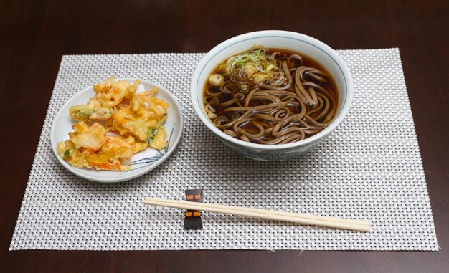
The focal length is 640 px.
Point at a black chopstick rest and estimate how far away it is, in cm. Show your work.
Position in the image: (192, 214)
Endpoints: (192, 228), (194, 189)
Size in the image = sqrt((194 - 192)**2 + (228 - 189)**2) = 39 px
Physical size ~ 4.2 cm
Distance from the camera = focal length * physical size / size in the image = 640 * 4.2 / 39 = 68.9 cm
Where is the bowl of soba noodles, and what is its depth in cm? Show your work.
Position in the image: (271, 93)
Endpoints: (191, 94), (351, 92)
Size in the image = sqrt((351 - 191)**2 + (94 - 92)**2) = 160 px
Physical size ~ 17.6 cm
Distance from the camera = focal length * physical size / size in the image = 640 * 17.6 / 160 = 70.4 cm
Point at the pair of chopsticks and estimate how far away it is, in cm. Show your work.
Position in the image: (264, 214)
Endpoints: (143, 201), (367, 227)
Size in the image = sqrt((367 - 143)**2 + (227 - 201)**2) = 226 px
Physical size ~ 23.4 cm
Distance from the camera = focal length * physical size / size in the image = 640 * 23.4 / 226 = 66.3 cm
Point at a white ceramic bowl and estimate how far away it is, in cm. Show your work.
Position in the image: (277, 43)
Endpoints: (191, 93), (352, 83)
Size in the image = sqrt((352 - 191)**2 + (93 - 83)**2) = 161 px
Physical size ~ 17.4 cm
Distance from the camera = focal length * physical size / size in the image = 640 * 17.4 / 161 = 69.2 cm
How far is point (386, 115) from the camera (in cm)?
75.4
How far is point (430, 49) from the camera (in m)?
0.830
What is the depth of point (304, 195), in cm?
69.8
